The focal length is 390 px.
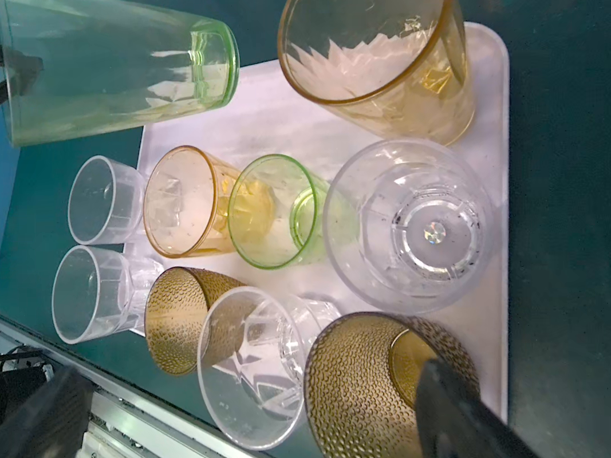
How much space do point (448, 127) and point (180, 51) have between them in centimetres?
17.7

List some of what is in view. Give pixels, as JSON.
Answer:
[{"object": "tall amber glass", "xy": [379, 32]}, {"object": "brown dimpled glass", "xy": [359, 402]}]

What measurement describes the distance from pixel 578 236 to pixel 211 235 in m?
0.225

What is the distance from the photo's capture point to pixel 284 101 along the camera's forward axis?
0.360 meters

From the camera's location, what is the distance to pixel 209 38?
0.252 metres

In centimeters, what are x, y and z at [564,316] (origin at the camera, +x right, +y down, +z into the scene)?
(14.2, 4.3, 25.6)

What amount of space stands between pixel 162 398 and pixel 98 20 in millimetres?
351

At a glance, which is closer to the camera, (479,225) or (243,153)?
(479,225)

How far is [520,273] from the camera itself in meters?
0.267

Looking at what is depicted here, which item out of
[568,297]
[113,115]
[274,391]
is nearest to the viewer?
[113,115]

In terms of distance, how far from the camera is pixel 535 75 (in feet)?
0.876

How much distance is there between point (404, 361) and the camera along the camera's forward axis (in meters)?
0.287

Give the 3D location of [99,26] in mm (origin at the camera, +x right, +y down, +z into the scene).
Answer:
(-125, -115, 205)

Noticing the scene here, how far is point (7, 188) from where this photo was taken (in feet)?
2.205

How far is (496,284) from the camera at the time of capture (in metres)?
0.269

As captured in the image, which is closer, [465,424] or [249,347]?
[465,424]

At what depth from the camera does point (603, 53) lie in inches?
9.87

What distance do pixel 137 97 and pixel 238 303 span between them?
14.8 cm
